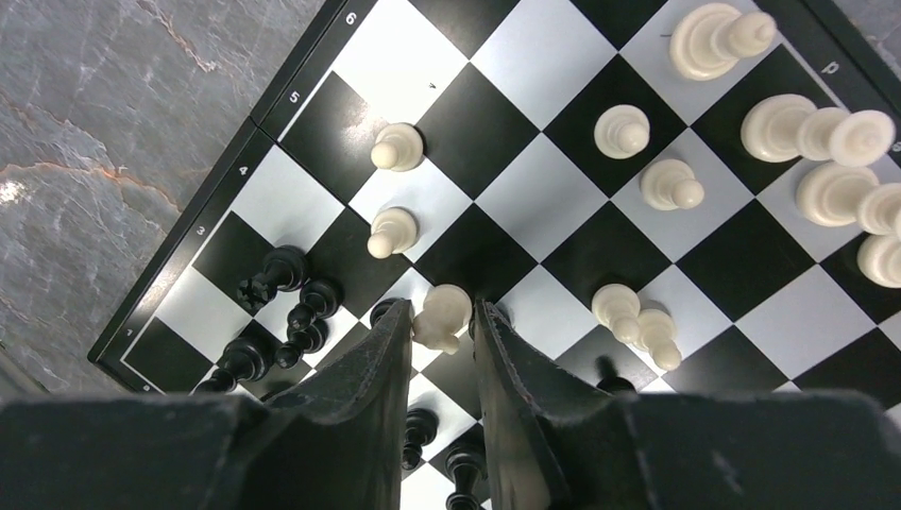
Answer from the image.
From the camera's view, does putting your hand on the left side of the cream-white pawn at (x=395, y=154) and pushing move the cream-white pawn at (x=395, y=154) toward the white pawn at (x=670, y=186)? Answer: Yes
Which would a vertical shutter slit moving right-to-left across the frame expose last, the cream-white pawn at (x=395, y=154) or the white pawn at (x=670, y=186)? Answer: The cream-white pawn
